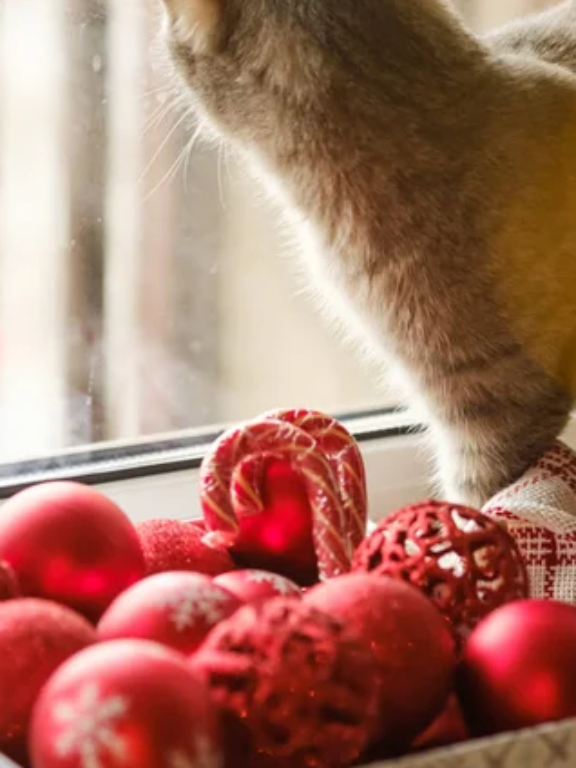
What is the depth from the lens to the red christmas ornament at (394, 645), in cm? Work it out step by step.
Opposite edges: (328, 579), (408, 745)
Actual span across the view: about 6.3 cm
Span in pixels = sqrt((408 - 328)^2 + (745 - 579)^2) = 184 px
Focal length: about 3080 px
Depth = focal length * actual span / span in pixels = 3080 * 6.3 / 184 = 105.5 cm
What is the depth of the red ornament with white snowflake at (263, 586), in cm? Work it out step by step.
Opposite edges: (215, 579), (301, 593)
Actual span across the view: about 3.2 cm
Span in pixels = sqrt((301 - 215)^2 + (593 - 579)^2) = 87 px
Depth = focal length * actual span / span in pixels = 3080 * 3.2 / 87 = 113.3 cm
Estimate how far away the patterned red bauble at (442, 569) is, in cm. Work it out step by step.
Opposite edges: (397, 510), (523, 599)
Actual span across the view: about 5.5 cm
Span in pixels = sqrt((523 - 397)^2 + (599 - 510)^2) = 154 px
Depth = focal length * actual span / span in pixels = 3080 * 5.5 / 154 = 110.0 cm
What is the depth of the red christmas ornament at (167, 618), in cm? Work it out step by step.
Opposite edges: (97, 635), (239, 601)
Actual span across the view: about 5.0 cm
Span in pixels = sqrt((239 - 97)^2 + (635 - 601)^2) = 146 px
Depth = focal length * actual span / span in pixels = 3080 * 5.0 / 146 = 105.5 cm
